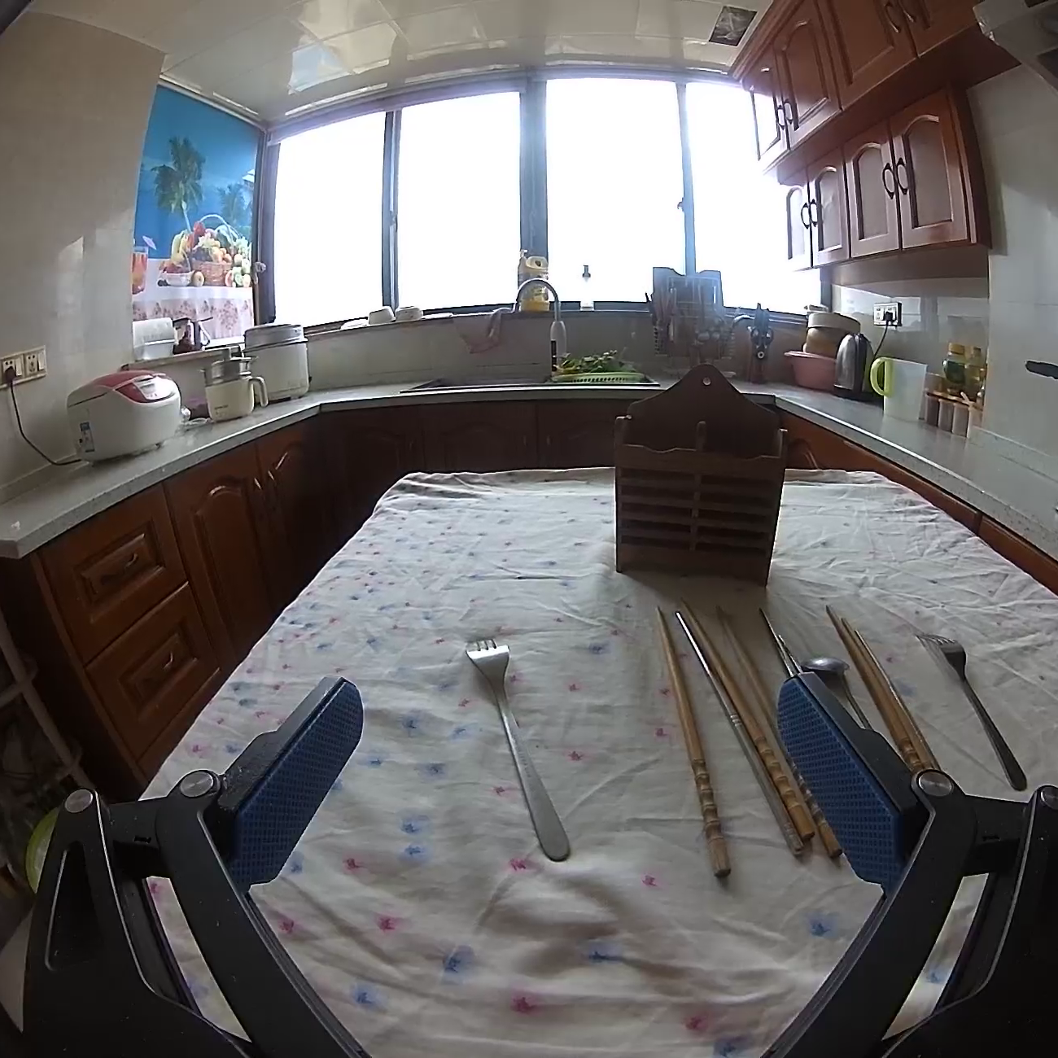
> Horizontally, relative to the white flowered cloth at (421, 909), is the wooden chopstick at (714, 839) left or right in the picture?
right
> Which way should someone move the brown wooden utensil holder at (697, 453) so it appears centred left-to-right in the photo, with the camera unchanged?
left
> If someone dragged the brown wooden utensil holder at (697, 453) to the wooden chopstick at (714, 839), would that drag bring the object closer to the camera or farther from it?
closer
